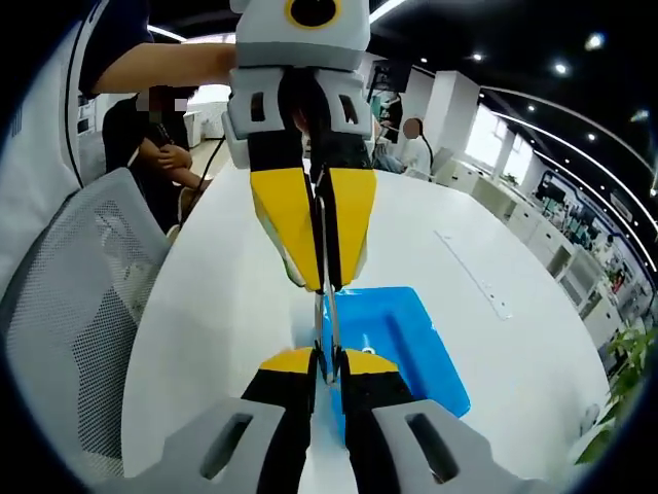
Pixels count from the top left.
depth check: the point at (472, 180) vs the point at (207, 141), which is farther
Reply in plain English.
Answer: The point at (207, 141) lies farther out.
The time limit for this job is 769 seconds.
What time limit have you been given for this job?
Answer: The time limit is 769 seconds.
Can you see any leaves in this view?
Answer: Yes, on the right.
The point near (401, 340) and the point at (402, 72): which one is nearer to the camera? Reply in plain English.
Answer: The point near (401, 340) sits closer.
distance from camera to the point at (486, 250)? Reply in plain English.
Answer: 51.5cm from the camera.
How far is the point near (401, 340) to the point at (402, 72)? Reply in plain English.
Answer: That's roughly 202.2cm.
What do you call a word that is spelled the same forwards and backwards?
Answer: A palindrome.
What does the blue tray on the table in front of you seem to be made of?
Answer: It seems to be made of plastic.
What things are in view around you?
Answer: A gripper with yellow and black fingers, a blue tray, a thin metal tool, a white table, a mesh chair, green leaves, people, cabinets and ceiling lights.
